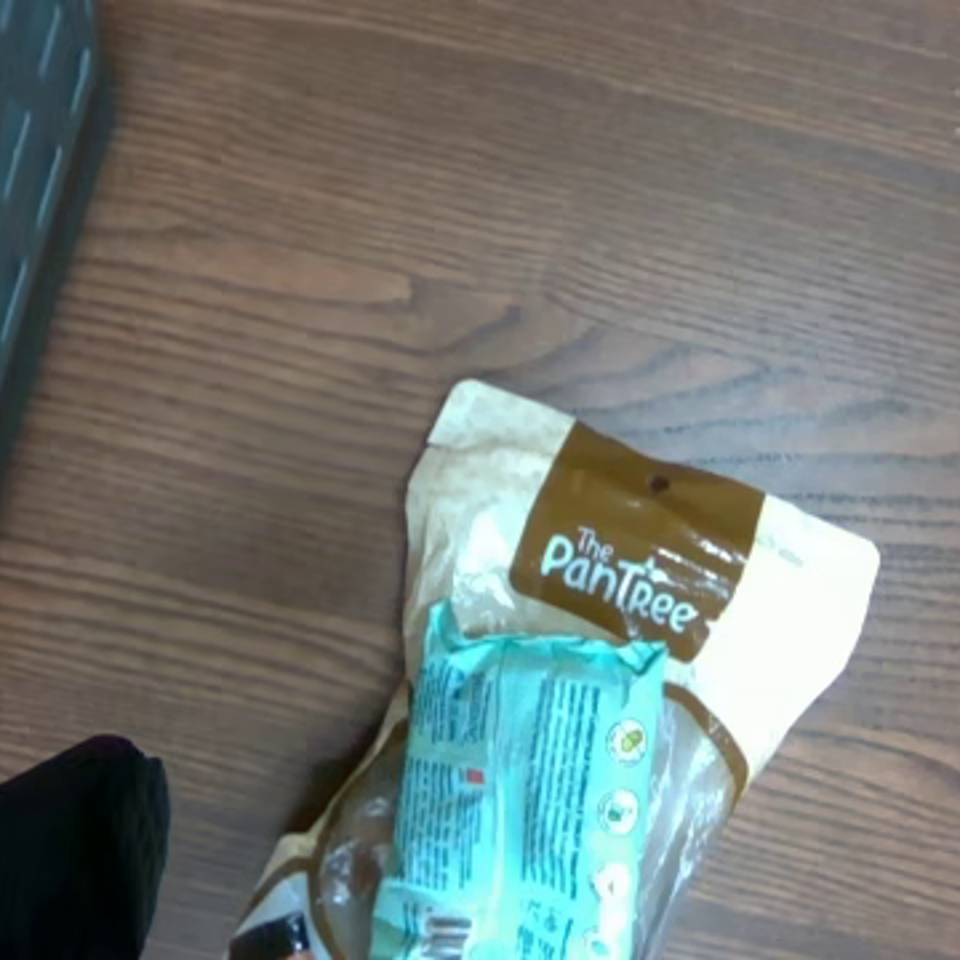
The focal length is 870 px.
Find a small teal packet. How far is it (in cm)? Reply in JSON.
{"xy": [513, 878], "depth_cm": 25.0}
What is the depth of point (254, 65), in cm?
31.2
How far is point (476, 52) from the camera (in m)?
0.32
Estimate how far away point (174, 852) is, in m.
0.29
